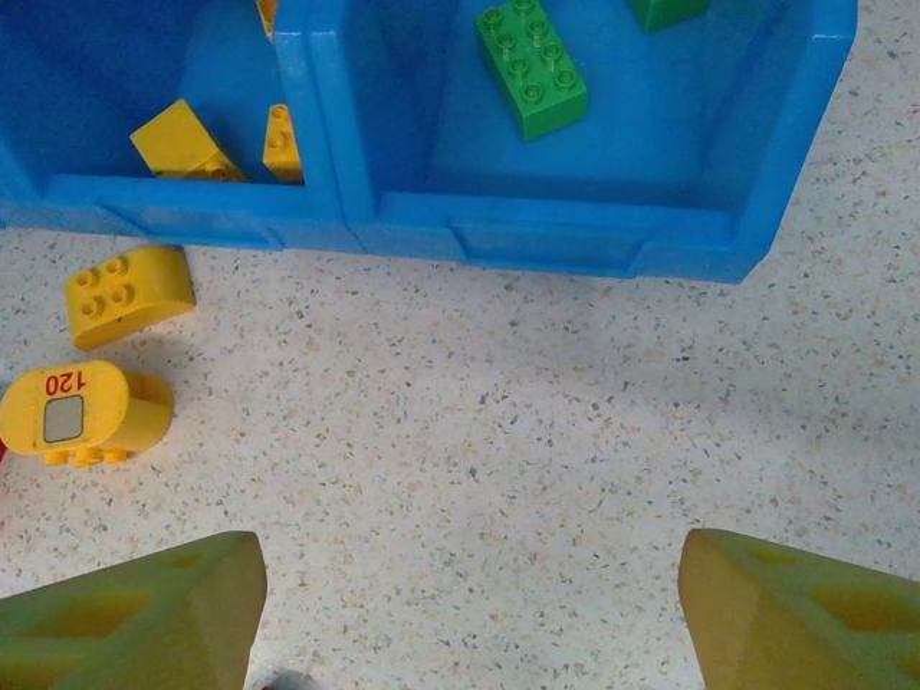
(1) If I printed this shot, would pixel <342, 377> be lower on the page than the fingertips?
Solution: No.
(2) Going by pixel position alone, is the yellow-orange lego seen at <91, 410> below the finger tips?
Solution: No.
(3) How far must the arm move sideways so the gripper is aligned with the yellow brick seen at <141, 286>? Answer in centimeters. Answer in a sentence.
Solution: Measured sideways from the fingers, the position of the yellow brick seen at <141, 286> is 15.5 centimetres left.
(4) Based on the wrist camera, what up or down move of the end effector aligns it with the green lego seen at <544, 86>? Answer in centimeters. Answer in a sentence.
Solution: Looking through the wrist camera, the vertical separation between the gripper's forward line and the green lego seen at <544, 86> is 6.7 centimetres up.
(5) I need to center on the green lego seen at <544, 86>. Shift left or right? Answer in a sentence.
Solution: Relative to the gripper, the green lego seen at <544, 86> is on the right.
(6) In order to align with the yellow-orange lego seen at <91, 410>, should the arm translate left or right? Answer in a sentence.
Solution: Aligning the TCP with the yellow-orange lego seen at <91, 410> requires a shift to the left.
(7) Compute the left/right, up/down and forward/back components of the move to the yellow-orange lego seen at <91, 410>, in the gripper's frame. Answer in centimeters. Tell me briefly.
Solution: It's 16.2 centimetres left, 5.7 centimetres down and 13.5 centimetres forward.
